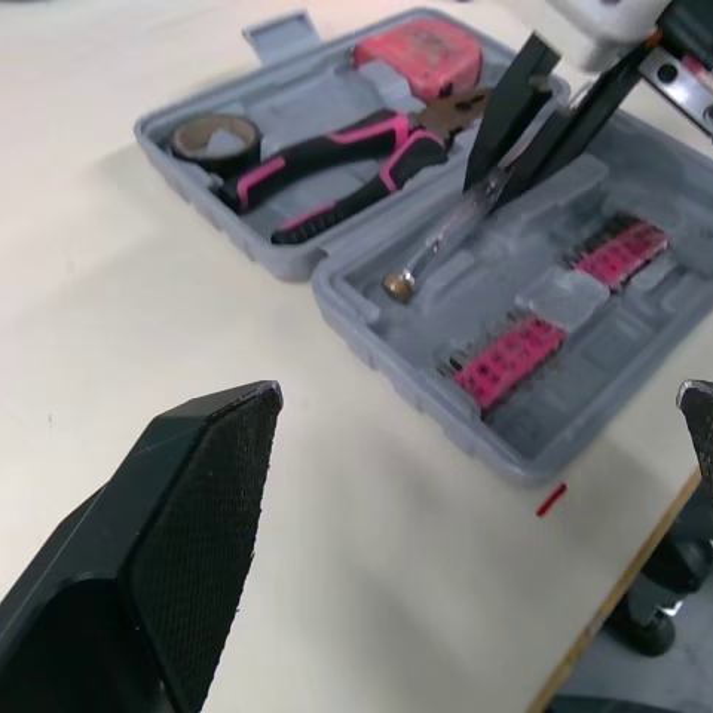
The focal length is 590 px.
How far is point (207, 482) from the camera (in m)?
0.07
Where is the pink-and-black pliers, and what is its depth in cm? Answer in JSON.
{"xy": [415, 141], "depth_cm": 28.7}
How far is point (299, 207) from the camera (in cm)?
26.9
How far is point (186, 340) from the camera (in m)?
0.23
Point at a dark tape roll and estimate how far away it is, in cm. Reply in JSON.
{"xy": [193, 134], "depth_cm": 28.7}
